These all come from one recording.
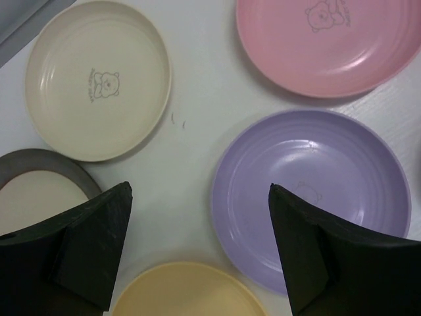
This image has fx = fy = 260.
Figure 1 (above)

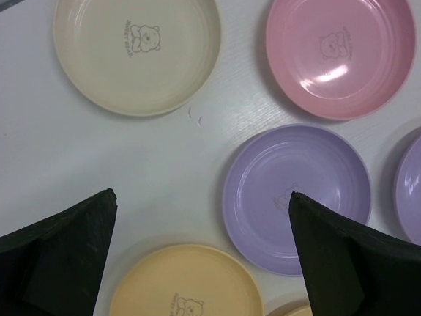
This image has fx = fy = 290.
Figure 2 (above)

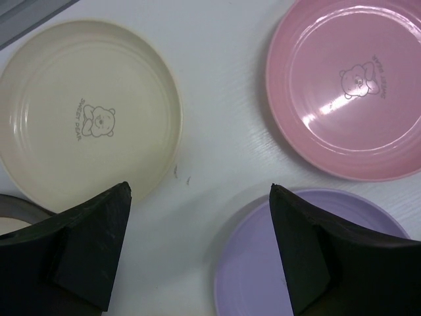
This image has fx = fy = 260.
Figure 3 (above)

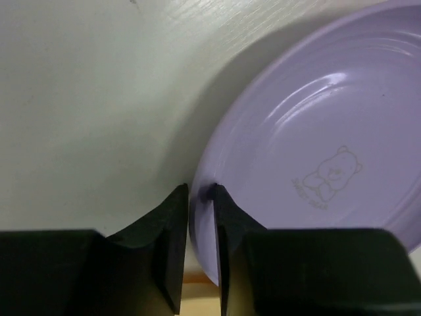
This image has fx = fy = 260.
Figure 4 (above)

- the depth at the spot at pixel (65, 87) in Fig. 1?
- The spot at pixel (65, 87) in Fig. 1 sits about 33.9 cm away.
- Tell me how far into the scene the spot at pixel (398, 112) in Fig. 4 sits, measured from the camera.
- That's 15.4 cm.
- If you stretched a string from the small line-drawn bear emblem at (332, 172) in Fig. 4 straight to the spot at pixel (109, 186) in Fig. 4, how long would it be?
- I'd say 13.4 cm.
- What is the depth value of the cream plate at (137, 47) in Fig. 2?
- Roughly 36.4 cm.
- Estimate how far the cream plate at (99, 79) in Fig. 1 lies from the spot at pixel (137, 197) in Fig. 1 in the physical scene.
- Around 16.0 cm.
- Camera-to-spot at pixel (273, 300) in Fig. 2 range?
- I'd say 39.2 cm.
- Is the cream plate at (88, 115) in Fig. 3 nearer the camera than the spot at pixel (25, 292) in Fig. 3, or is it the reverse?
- The spot at pixel (25, 292) in Fig. 3 is closer to the camera.
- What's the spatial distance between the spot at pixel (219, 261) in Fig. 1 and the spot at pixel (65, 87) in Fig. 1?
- Approximately 29.8 cm.
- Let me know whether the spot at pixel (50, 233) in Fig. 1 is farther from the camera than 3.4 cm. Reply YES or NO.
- YES.
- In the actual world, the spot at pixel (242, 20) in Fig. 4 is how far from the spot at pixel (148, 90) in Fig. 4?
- Around 5.2 cm, point to point.
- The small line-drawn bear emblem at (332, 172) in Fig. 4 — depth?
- Approximately 16.4 cm.
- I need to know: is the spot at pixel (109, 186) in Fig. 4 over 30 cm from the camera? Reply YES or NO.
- NO.
